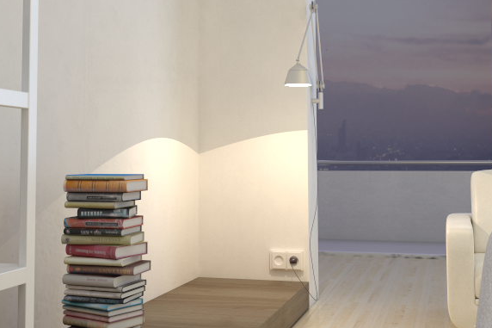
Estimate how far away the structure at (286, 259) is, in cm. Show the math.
Opposite edges: (270, 260), (302, 261)
Physical span ~ 20.1 cm
Span in pixels = sqrt((302 - 270)**2 + (261 - 260)**2) = 32 px
Focal length ~ 760 px
Depth = focal length * physical span / span in pixels = 760 * 20.1 / 32 = 477.4 cm
